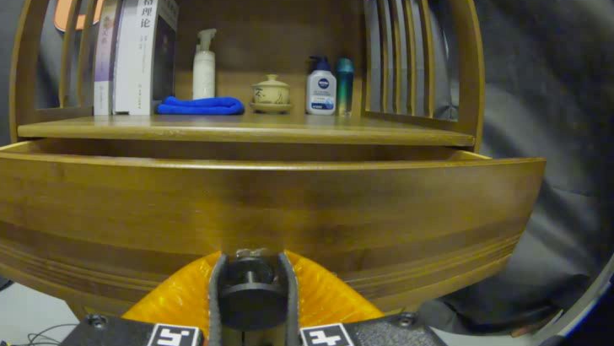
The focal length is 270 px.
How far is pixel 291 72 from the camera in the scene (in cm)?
54.6

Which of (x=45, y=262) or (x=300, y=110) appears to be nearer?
(x=45, y=262)

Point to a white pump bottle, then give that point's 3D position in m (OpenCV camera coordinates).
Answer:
(204,66), at (-0.192, -0.235, 0.457)

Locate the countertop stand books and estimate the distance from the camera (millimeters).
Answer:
(136,50), 317 millimeters

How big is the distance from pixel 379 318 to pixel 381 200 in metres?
0.088

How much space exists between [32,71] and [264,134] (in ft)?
0.954

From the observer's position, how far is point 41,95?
0.627 meters

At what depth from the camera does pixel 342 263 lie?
16.1 cm

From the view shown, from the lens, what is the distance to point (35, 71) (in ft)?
0.546

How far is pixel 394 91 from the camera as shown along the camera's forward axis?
462 millimetres

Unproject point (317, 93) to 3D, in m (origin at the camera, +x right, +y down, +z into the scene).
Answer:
(0.026, -0.186, 0.539)

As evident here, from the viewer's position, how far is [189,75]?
19.47 inches

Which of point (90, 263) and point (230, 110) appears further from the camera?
point (230, 110)

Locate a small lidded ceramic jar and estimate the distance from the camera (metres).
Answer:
(270, 92), 0.476 metres

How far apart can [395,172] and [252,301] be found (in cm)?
10.6

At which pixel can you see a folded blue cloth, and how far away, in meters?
(201, 105), 0.391 meters

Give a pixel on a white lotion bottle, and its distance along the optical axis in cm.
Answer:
(321,86), 53.6 cm

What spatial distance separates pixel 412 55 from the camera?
38.7 centimetres

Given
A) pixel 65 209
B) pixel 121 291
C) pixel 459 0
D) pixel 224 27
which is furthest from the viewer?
pixel 224 27

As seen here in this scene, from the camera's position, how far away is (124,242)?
12.6cm

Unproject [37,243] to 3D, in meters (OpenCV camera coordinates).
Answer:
(-0.182, 0.067, 0.111)

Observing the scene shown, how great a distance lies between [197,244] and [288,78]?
498 millimetres
